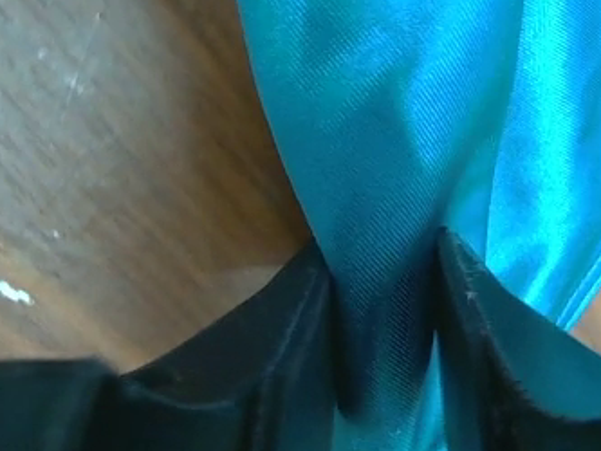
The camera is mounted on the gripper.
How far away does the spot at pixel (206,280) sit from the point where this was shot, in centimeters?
15 cm.
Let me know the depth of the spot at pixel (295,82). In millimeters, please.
118 mm.
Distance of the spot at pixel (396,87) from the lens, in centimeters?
12 cm.
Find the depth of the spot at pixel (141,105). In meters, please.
0.13 m.
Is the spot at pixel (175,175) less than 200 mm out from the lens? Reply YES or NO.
YES.
